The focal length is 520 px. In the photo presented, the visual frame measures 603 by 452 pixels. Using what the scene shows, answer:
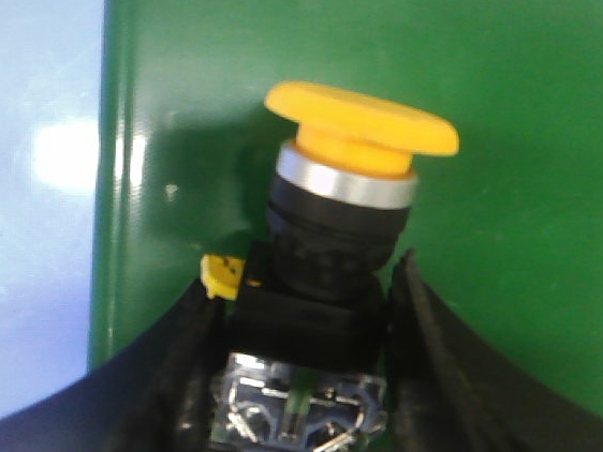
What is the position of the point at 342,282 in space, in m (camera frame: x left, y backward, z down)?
(-0.008, -0.108, 0.011)

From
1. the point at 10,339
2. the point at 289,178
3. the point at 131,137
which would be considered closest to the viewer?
the point at 289,178

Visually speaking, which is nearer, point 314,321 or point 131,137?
point 314,321

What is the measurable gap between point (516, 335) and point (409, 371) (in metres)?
0.071

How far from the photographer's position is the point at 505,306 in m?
0.157

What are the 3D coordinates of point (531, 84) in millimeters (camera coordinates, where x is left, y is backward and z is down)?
(-67, -150, -41)

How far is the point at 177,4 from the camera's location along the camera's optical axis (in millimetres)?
134

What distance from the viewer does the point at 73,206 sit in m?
0.196

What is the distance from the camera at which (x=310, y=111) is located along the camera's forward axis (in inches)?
3.93

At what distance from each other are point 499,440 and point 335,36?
10.8 centimetres

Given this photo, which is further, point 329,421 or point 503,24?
point 503,24

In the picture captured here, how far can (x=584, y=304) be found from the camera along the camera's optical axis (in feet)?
0.524

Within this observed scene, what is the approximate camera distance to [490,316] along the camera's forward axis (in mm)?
157

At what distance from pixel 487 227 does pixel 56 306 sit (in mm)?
154

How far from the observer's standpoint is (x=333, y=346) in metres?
0.109

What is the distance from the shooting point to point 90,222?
0.197 meters

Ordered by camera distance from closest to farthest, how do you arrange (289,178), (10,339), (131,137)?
1. (289,178)
2. (131,137)
3. (10,339)

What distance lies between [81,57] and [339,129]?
13.4 centimetres

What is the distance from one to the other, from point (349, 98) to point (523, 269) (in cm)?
8.3

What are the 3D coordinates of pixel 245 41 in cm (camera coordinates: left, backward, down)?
(1.5, -13.8, -4.9)

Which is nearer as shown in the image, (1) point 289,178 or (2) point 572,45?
(1) point 289,178

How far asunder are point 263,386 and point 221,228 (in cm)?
4.5

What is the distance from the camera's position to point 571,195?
15.6 cm
